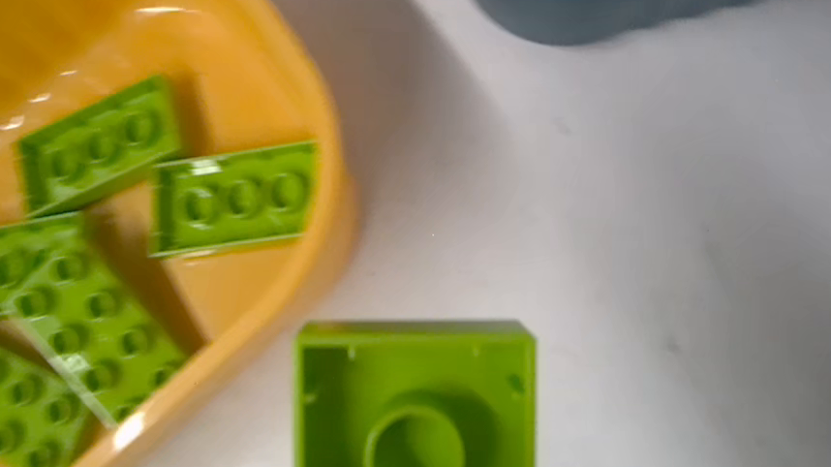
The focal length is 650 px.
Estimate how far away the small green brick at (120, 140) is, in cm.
25.7
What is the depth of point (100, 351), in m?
0.221
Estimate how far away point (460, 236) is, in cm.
22.7
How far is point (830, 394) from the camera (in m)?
0.195
